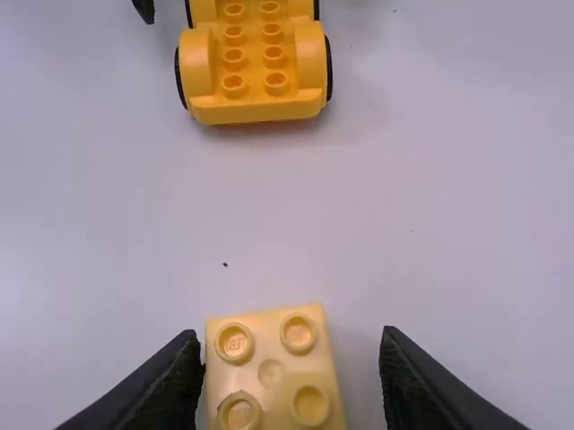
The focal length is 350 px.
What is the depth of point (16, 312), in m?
0.12
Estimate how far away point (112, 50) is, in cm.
18.3
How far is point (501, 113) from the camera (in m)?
0.15
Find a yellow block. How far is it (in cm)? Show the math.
Position in the image: (272, 378)
Edges: (206, 375), (334, 366)
Apparent size = sqrt((334 - 206)**2 + (375 - 366)**2) = 128 px
Real size ~ 3.2 cm
Distance = focal length * real size / apparent size = 350 * 3.2 / 128 = 8.8 cm
